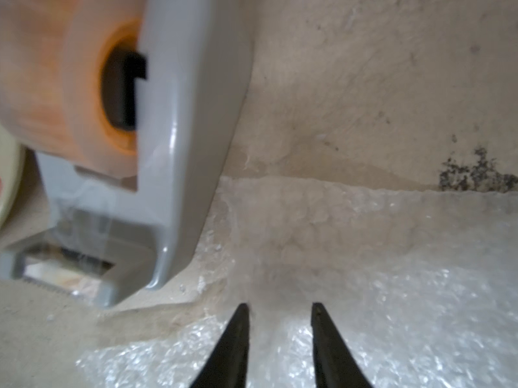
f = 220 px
1. Is the fingertip distance to the bubble wrap at column 449, row 280 shorter than 20 cm?
Yes.
